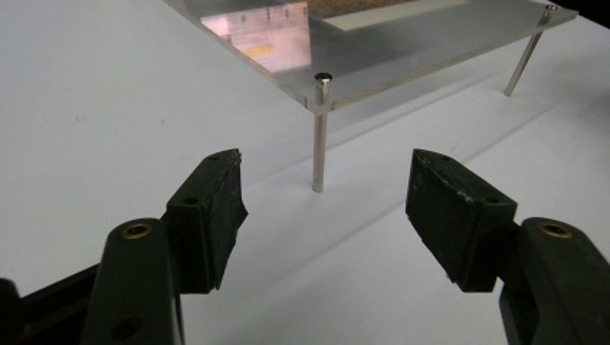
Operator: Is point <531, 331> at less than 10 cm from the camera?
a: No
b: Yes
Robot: b: Yes
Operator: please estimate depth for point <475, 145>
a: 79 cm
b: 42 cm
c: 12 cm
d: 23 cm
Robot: d: 23 cm
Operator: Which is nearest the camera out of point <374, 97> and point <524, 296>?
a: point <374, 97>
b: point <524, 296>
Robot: b: point <524, 296>
